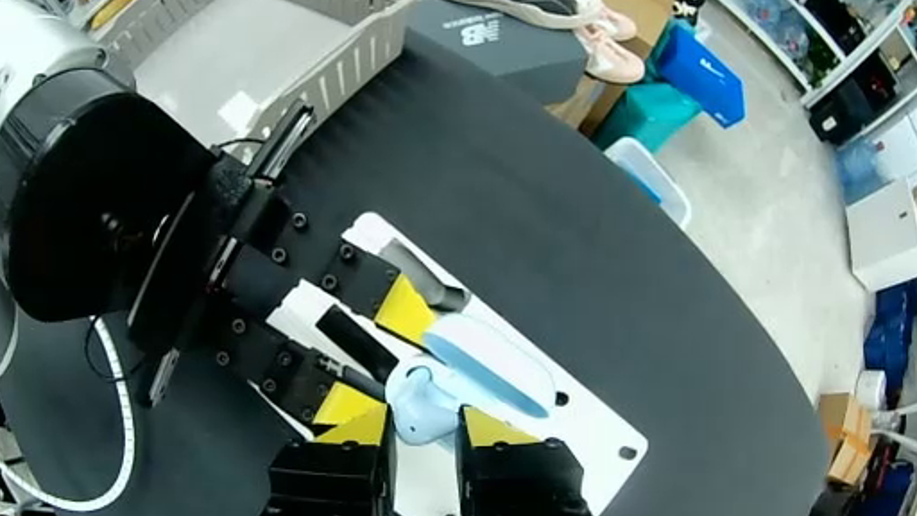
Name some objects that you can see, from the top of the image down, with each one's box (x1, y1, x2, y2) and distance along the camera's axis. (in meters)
1. pink shoe: [595, 5, 638, 41]; 0.637 m
2. pink shoe: [575, 22, 645, 84]; 0.604 m
3. white plastic bin: [604, 136, 691, 229]; 0.968 m

